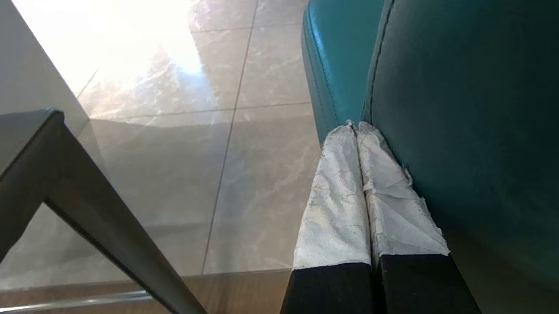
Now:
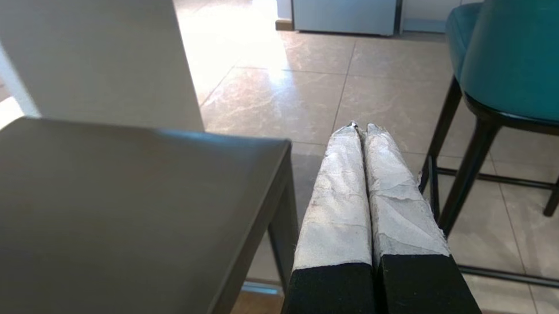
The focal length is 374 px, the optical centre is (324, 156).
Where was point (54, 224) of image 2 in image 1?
out of view
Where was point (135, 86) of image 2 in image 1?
out of view
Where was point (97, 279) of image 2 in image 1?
out of view
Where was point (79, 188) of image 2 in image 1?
out of view
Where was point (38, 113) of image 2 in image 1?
out of view
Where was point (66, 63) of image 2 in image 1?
out of view
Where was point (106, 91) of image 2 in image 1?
out of view
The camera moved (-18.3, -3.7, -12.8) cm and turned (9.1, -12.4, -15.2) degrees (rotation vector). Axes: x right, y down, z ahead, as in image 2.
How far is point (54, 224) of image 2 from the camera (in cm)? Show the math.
Match in image 1: out of view, so can't triangulate
Depth by eye ≈ 37.0 cm
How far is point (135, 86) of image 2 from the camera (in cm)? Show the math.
Match in image 1: out of view, so can't triangulate
Depth by eye ≈ 105.6 cm
